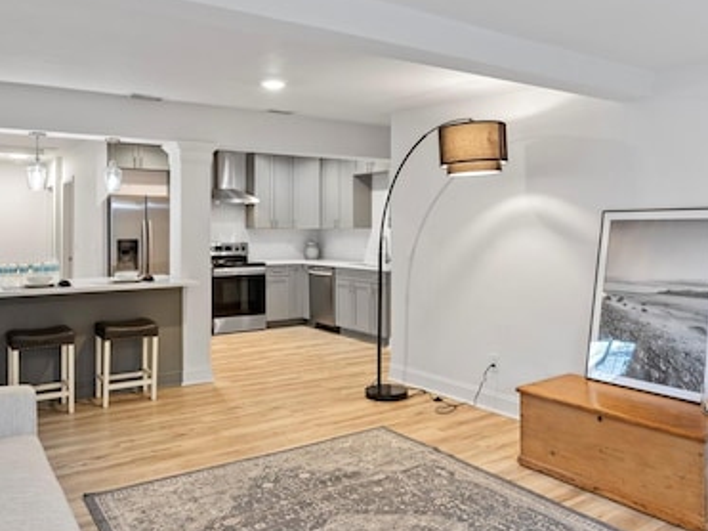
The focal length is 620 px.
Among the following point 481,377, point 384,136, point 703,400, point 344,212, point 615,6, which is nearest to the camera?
point 615,6

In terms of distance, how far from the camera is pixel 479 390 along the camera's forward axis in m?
5.02

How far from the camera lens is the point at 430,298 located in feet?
17.9

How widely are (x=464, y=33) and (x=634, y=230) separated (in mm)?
1788

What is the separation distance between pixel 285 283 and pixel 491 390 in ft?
13.9

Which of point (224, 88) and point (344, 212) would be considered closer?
point (224, 88)

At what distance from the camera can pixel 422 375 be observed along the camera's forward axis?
5.53 metres

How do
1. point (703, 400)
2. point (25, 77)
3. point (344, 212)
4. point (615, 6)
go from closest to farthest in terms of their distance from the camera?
point (615, 6)
point (703, 400)
point (25, 77)
point (344, 212)

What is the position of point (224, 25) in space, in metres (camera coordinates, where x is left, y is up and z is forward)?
(0.52, 0.97, 2.45)

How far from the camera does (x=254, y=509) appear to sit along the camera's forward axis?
316 cm

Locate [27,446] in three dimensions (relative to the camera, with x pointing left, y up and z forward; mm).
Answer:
(1424, -782, 2730)

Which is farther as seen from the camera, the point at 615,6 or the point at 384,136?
the point at 384,136

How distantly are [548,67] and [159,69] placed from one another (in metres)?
2.45

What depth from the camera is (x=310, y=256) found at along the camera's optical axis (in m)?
9.20

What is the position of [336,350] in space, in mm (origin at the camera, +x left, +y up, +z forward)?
(201, -952, 7165)

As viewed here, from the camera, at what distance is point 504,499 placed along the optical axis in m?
3.32

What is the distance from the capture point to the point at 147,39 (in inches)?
132

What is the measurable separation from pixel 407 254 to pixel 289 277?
330cm

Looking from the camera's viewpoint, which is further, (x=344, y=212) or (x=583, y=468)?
(x=344, y=212)

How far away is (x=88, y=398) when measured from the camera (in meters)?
5.11

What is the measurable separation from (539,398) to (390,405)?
1563 millimetres

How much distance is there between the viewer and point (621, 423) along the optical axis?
333cm

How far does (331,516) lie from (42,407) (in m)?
2.88
